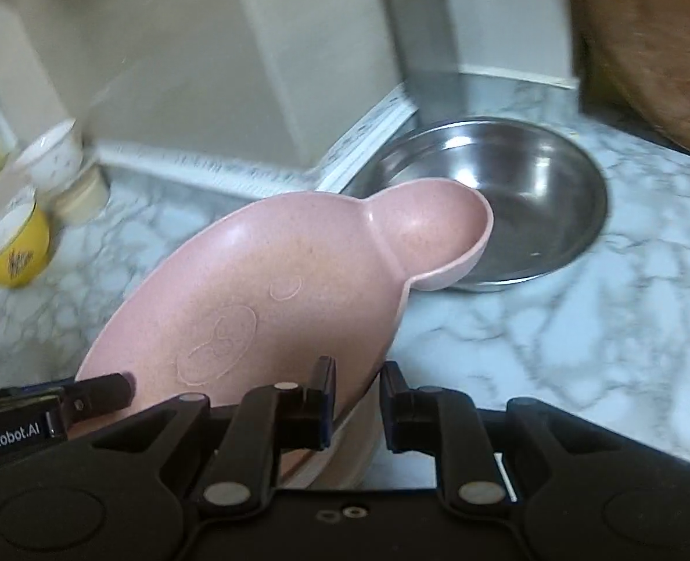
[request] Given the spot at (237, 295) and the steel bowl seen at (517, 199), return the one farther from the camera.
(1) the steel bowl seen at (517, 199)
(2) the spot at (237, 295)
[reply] (1) the steel bowl seen at (517, 199)
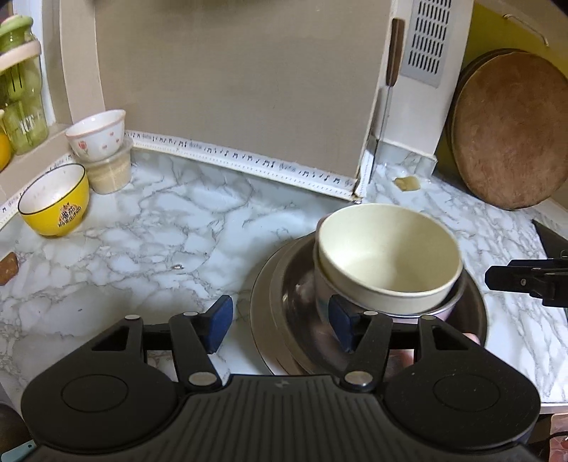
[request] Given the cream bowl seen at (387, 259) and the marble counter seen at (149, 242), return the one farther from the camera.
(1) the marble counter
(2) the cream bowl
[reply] (1) the marble counter
